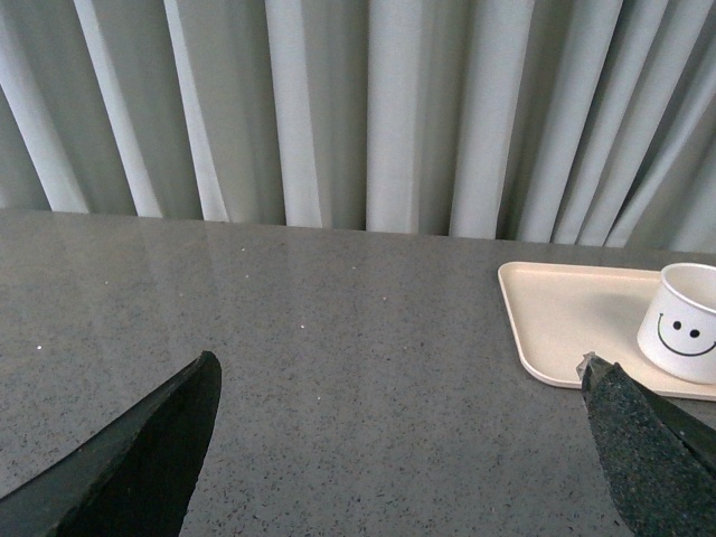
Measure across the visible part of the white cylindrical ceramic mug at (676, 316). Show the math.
Real size ≈ 11.0 cm
Edges: (676, 264), (676, 375)
Apparent size = 375 - 264 = 111 px
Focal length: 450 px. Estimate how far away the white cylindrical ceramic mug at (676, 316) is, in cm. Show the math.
Depth = focal length × real size / apparent size = 450 × 11.0 / 111 = 44.6 cm
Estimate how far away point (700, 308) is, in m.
0.39
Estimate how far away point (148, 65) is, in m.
0.61
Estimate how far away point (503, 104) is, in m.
0.57
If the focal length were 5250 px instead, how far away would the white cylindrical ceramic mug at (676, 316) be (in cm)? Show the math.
Depth = focal length × real size / apparent size = 5250 × 11.0 / 111 = 520.3 cm
